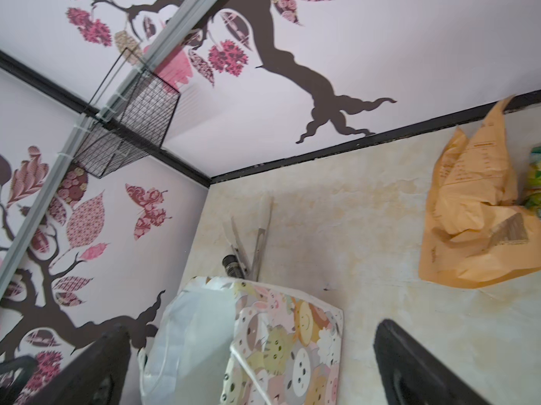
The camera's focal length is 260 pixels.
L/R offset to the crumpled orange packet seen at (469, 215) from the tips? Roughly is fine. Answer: 29 cm to the right.
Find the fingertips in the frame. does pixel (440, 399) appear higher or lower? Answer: Lower.
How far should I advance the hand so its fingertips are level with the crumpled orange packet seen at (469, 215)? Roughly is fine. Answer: 22 cm.
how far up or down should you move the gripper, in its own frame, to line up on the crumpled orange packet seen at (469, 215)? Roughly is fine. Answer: 10 cm down.
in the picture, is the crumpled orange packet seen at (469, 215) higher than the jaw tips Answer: Yes.
